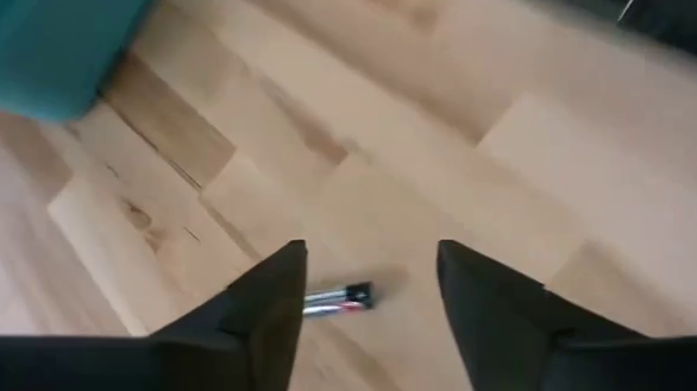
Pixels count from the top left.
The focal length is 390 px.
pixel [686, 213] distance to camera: 18 cm
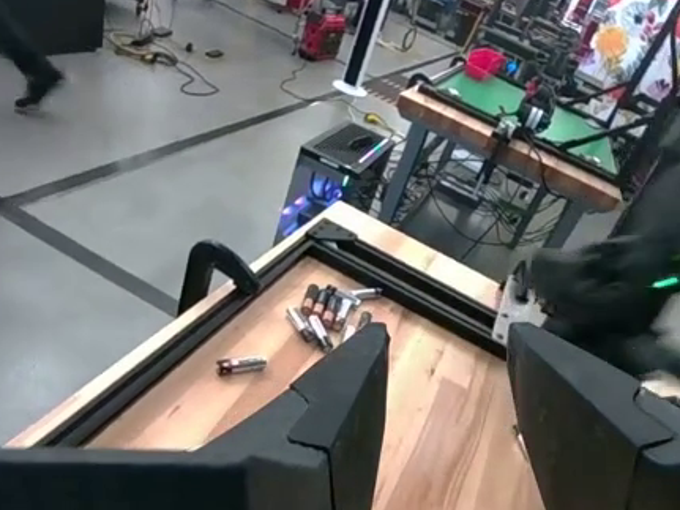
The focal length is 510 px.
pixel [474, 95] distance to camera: 189 cm
